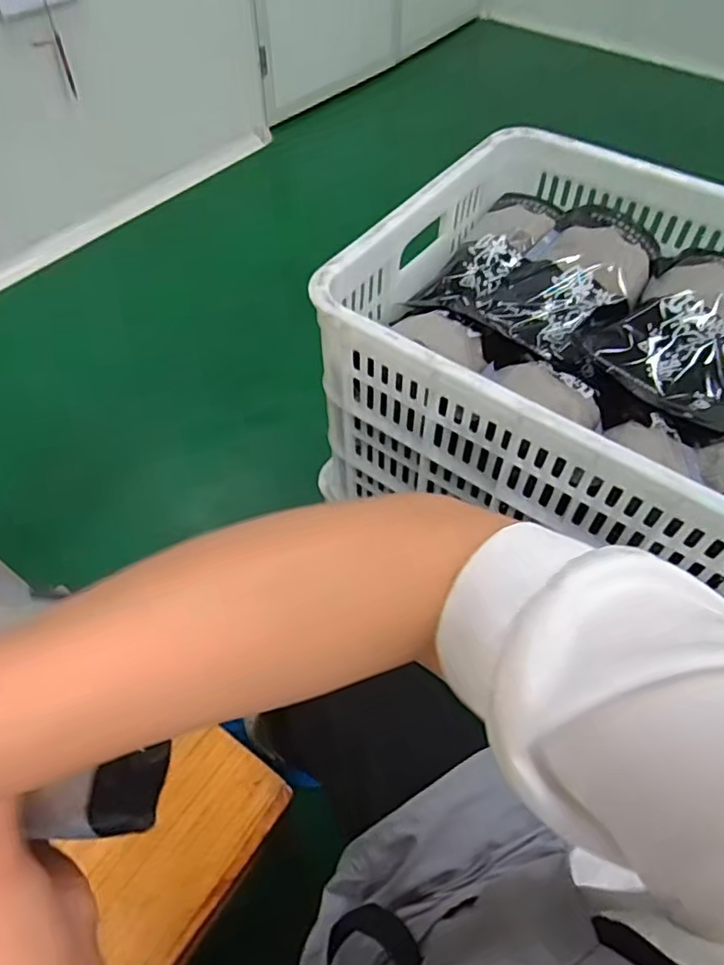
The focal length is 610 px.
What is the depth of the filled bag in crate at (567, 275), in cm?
68.2
